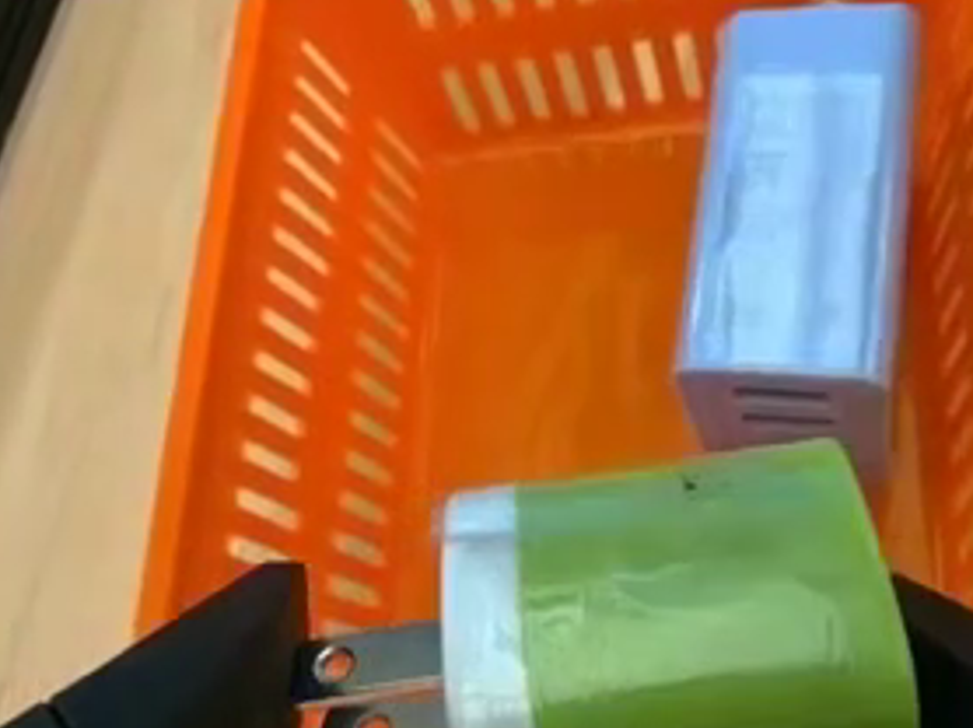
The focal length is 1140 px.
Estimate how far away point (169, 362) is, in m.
0.232
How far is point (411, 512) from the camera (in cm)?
19.9
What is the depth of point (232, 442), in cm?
16.3
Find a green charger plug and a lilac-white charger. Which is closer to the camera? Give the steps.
Green charger plug: at (670, 708), depth ≈ 8.6 cm
Lilac-white charger: at (792, 197), depth ≈ 14.8 cm
Compare the depths: 8.6 < 14.8
Closer: green charger plug
